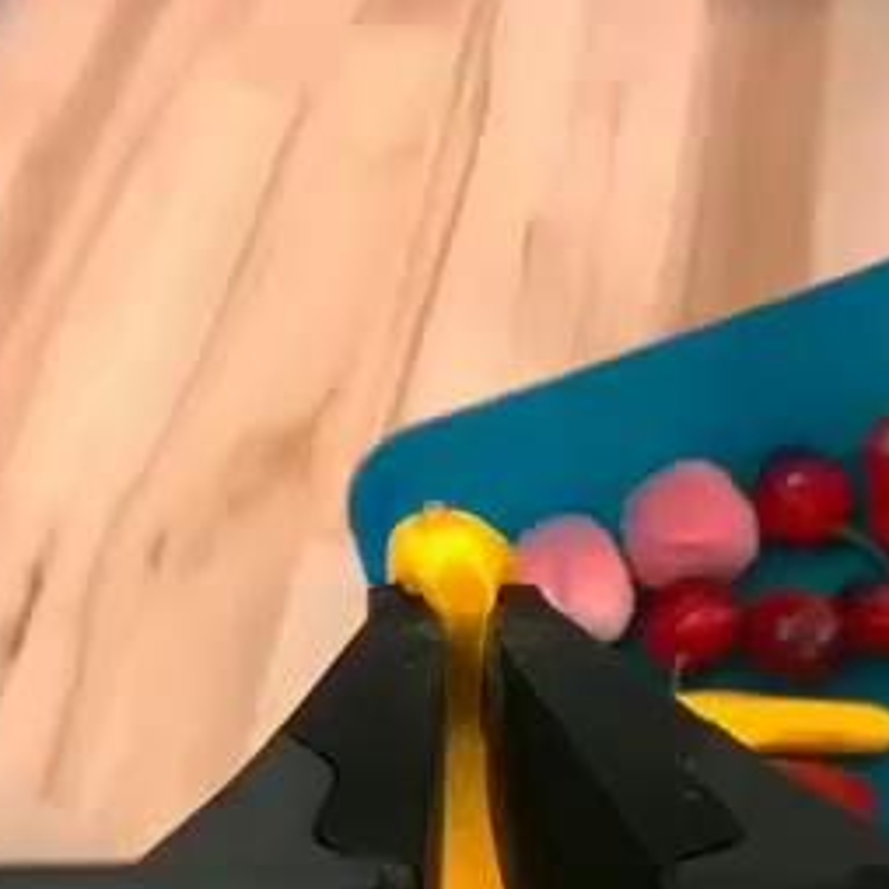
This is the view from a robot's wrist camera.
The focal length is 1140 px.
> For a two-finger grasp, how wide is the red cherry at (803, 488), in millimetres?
I'd estimate 24 mm.
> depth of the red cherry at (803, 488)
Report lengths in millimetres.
Around 278 mm.
